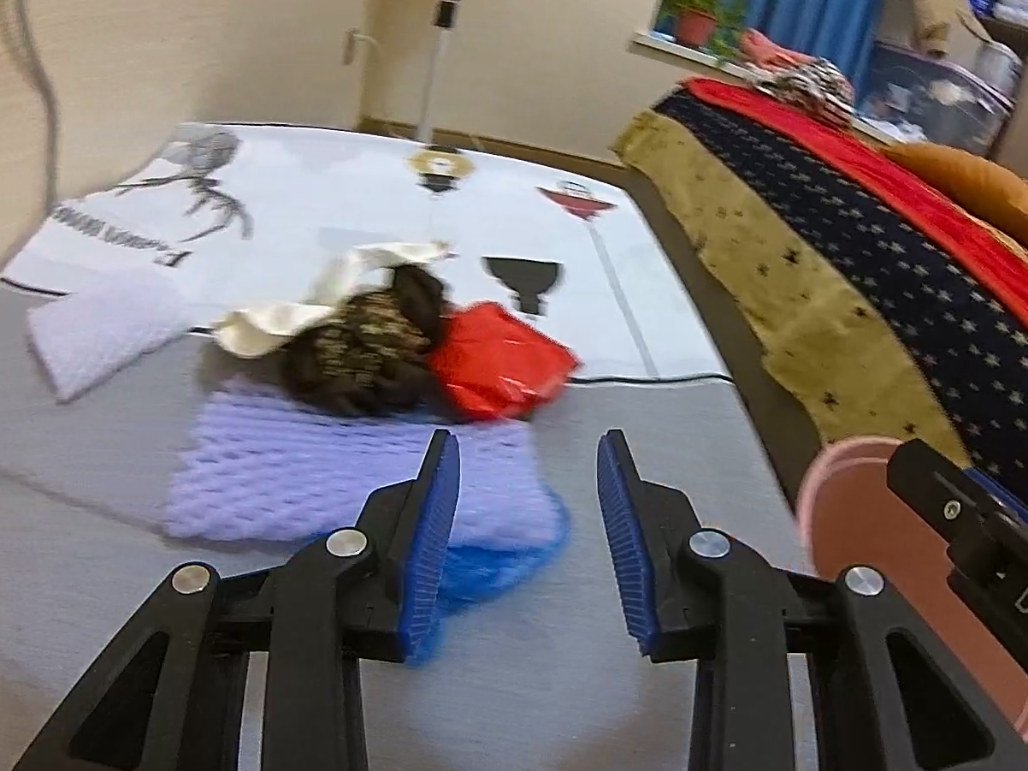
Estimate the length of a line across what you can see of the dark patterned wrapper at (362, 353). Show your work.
True span: about 5.3 cm
Endpoints: (362, 292), (362, 415)
Apparent span = 415 - 292 = 123 px
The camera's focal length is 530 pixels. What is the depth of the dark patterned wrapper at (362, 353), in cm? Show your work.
Distance from the camera = focal length * true span / apparent span = 530 * 5.3 / 123 = 22.8 cm
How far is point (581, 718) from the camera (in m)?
0.14
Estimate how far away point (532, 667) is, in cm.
14.9
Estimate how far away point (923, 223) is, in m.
0.40
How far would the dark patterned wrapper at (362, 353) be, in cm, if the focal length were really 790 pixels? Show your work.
Distance from the camera = focal length * true span / apparent span = 790 * 5.3 / 123 = 34.0 cm
